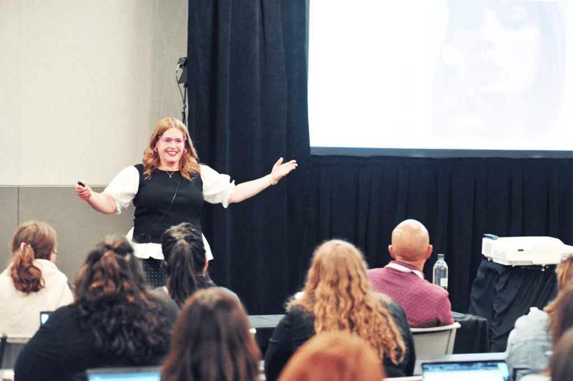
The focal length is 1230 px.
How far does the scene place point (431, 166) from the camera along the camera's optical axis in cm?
961

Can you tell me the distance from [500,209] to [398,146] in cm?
114

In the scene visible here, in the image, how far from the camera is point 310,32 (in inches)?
354

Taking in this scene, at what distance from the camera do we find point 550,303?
375cm

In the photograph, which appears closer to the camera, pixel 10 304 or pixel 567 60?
pixel 10 304

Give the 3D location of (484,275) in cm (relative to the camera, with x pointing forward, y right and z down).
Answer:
(788, 128, 55)

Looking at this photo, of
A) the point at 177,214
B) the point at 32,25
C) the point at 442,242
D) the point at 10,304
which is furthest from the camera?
the point at 442,242

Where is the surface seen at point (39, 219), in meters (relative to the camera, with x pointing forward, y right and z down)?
(8.25, -1.66, 0.19)

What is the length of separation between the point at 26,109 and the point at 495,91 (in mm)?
3580

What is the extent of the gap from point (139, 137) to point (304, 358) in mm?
6854

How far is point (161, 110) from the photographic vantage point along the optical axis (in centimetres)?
859

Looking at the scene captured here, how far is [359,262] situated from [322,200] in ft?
18.2

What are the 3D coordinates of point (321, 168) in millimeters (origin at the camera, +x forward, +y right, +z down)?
(9234, 263, -162)

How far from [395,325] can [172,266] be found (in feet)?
2.96

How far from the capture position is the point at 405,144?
30.2 ft

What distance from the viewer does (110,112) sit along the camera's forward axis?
842cm

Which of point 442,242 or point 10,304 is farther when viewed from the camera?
point 442,242

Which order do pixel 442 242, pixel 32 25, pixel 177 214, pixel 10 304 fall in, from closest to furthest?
1. pixel 10 304
2. pixel 177 214
3. pixel 32 25
4. pixel 442 242

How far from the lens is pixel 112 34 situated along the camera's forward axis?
27.5ft

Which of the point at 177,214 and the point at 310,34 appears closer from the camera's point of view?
the point at 177,214

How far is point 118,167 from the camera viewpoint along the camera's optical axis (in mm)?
8469

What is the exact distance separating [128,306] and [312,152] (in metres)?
5.89

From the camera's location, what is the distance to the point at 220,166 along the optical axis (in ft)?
27.2
